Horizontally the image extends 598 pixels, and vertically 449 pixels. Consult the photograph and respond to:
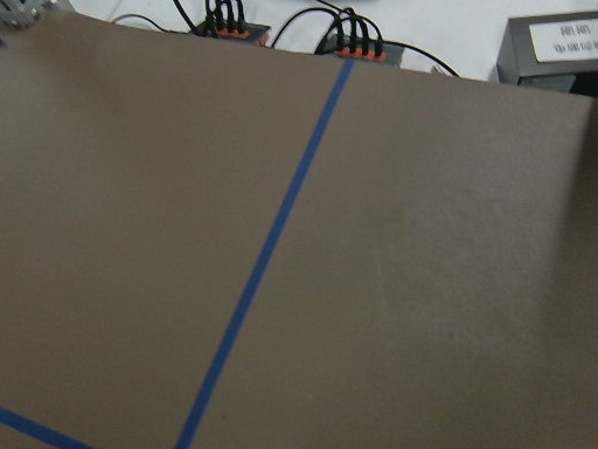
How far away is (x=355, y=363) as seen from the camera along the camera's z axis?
402 millimetres

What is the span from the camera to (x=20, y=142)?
0.557 m

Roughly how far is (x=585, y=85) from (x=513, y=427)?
340 millimetres

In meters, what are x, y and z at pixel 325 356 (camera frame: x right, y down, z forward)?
(0.020, 0.099, 0.408)

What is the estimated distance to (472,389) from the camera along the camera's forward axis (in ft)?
1.252

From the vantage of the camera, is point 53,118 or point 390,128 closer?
point 390,128

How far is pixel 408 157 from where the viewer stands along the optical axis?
47.5cm

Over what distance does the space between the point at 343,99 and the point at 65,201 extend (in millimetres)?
284

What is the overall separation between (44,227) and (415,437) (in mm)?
372

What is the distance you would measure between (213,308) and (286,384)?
8.7cm

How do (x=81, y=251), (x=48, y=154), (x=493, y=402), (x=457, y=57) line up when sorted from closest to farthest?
1. (x=493, y=402)
2. (x=81, y=251)
3. (x=48, y=154)
4. (x=457, y=57)

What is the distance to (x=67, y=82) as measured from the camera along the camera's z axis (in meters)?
0.586

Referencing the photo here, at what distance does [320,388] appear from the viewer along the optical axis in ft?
1.305

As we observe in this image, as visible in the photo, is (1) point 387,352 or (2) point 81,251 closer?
(1) point 387,352

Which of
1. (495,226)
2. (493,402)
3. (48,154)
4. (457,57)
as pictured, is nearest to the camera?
(493,402)

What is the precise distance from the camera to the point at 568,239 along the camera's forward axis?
1.376ft

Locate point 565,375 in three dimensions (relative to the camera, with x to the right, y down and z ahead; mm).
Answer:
(184, 104, 377)

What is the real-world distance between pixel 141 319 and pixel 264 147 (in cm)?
18.9

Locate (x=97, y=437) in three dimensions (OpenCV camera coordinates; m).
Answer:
(-0.152, 0.161, 0.406)

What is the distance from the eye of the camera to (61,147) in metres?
0.544

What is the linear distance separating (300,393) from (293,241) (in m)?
0.123

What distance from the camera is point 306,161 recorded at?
1.603 feet

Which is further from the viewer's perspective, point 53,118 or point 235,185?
point 53,118
